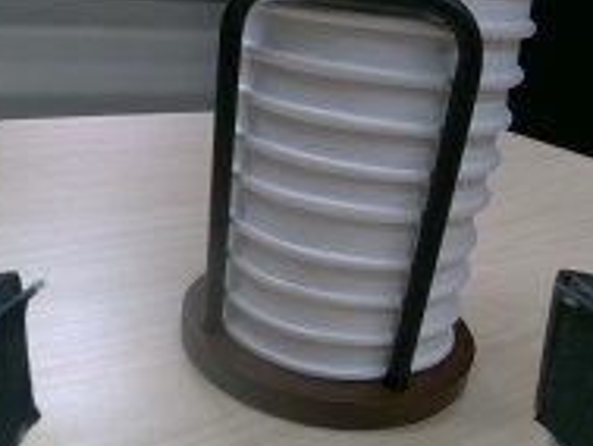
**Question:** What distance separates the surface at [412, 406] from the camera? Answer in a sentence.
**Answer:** The camera is separated from the surface at [412, 406] by 21.6 cm.

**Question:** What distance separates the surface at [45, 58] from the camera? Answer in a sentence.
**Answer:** The camera is separated from the surface at [45, 58] by 155.3 cm.

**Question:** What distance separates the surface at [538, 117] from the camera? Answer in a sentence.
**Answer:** The camera is separated from the surface at [538, 117] by 101.5 cm.

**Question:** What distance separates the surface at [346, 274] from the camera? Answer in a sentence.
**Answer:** The camera is separated from the surface at [346, 274] by 20.3 cm.

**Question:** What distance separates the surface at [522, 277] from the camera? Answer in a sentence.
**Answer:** The camera is separated from the surface at [522, 277] by 34.8 cm.

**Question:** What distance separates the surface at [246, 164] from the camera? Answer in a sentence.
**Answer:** The camera is separated from the surface at [246, 164] by 20.9 cm.

